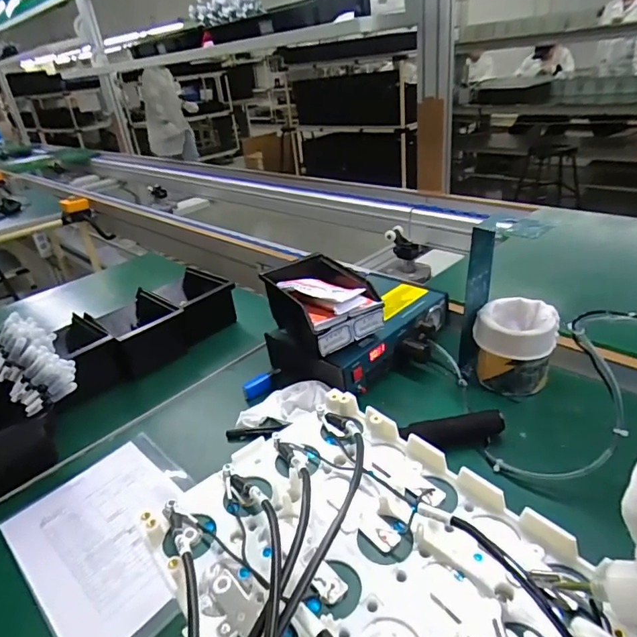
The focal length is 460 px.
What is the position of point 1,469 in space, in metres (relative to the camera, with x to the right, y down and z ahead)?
(-0.355, 0.169, 0.530)

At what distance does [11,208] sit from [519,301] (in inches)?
70.99

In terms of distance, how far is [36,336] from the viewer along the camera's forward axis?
22.56 inches

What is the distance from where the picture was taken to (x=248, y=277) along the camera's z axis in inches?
43.30

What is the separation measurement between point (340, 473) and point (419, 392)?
0.314 m

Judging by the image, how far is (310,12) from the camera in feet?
3.298

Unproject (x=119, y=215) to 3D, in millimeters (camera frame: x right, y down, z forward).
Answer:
(-644, -334, 1503)

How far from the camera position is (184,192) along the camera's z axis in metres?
1.933

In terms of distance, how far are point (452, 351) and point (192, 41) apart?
1.235 metres

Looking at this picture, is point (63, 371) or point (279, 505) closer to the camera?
point (279, 505)

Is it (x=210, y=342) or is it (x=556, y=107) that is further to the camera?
(x=556, y=107)

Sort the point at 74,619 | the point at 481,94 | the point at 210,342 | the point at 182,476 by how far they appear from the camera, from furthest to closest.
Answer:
1. the point at 481,94
2. the point at 210,342
3. the point at 182,476
4. the point at 74,619

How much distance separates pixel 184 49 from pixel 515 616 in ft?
5.197

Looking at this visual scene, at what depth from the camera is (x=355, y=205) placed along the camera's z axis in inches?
52.31

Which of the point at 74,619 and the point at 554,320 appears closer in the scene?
the point at 74,619

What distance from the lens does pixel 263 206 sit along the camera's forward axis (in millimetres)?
1675

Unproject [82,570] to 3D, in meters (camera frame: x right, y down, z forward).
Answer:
(-0.225, 0.239, 0.452)

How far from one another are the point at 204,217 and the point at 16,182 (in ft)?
3.079

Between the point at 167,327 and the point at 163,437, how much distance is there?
194 mm

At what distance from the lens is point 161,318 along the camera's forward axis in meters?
0.699

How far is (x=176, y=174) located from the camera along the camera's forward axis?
194.0 centimetres

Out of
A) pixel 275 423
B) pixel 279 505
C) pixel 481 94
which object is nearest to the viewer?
pixel 279 505

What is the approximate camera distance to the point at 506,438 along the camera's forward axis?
1.732ft
